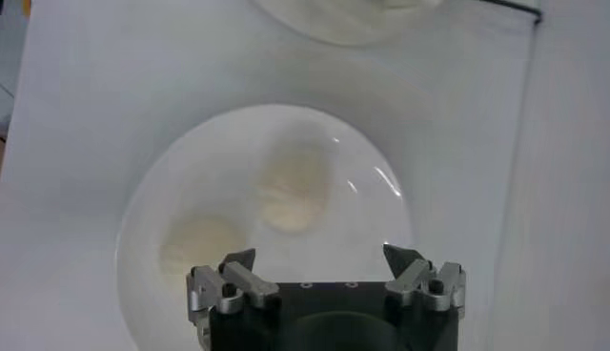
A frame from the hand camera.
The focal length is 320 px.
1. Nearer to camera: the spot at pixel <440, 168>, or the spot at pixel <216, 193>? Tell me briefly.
Looks like the spot at pixel <216, 193>.
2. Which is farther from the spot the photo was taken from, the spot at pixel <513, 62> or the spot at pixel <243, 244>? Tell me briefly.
The spot at pixel <513, 62>, by depth.
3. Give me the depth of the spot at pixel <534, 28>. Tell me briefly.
45.8 cm or so.
